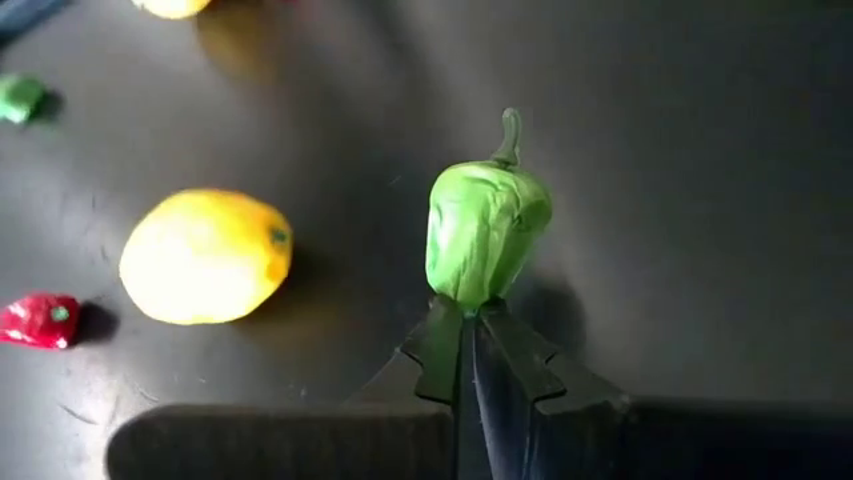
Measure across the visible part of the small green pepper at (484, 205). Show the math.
Physical size ~ 3.0 cm
Edge pixels: (437, 178), (537, 236)
Apparent size = sqrt((537 - 437)**2 + (236 - 178)**2) = 116 px
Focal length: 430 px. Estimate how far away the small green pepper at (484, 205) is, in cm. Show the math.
Distance = focal length * physical size / apparent size = 430 * 3.0 / 116 = 11.1 cm
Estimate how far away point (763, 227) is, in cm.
12.8
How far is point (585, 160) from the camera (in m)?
0.16
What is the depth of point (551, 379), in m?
0.07
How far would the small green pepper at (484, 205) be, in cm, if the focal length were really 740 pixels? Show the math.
Distance = focal length * physical size / apparent size = 740 * 3.0 / 116 = 19.1 cm
